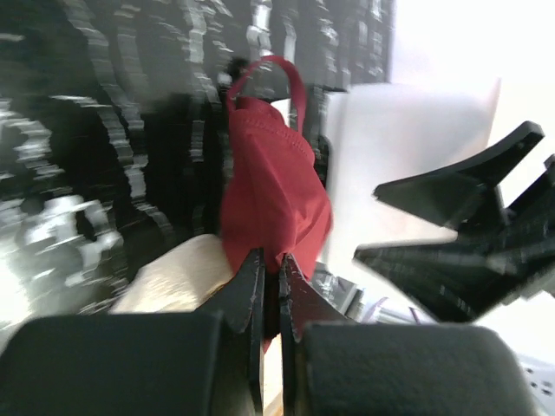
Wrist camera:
> Pixel (75,288) — depth?
About 17.0 centimetres
> Is it pixel (331,42) or pixel (3,221) that's farther from the camera?
Pixel (331,42)
> How far is pixel (160,131) from me, looking through this camera?
About 19.5 centimetres
> Pixel (251,42) or pixel (166,214), which one's closer?
Pixel (166,214)
> Distance of pixel (3,221) relative to pixel (503,298)?
About 24.9 centimetres
